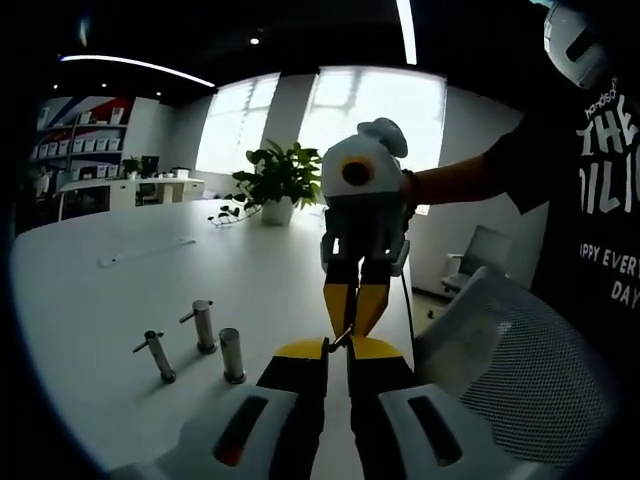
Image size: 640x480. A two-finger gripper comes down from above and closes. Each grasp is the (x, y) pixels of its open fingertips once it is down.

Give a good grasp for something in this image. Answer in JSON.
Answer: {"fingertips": [[211, 356], [252, 355]]}

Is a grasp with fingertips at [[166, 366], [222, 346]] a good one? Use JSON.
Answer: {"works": false, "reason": "misses"}

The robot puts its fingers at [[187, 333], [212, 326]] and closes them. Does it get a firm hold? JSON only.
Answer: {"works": false, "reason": "too_narrow"}

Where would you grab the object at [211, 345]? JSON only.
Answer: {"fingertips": [[166, 339], [228, 316]]}

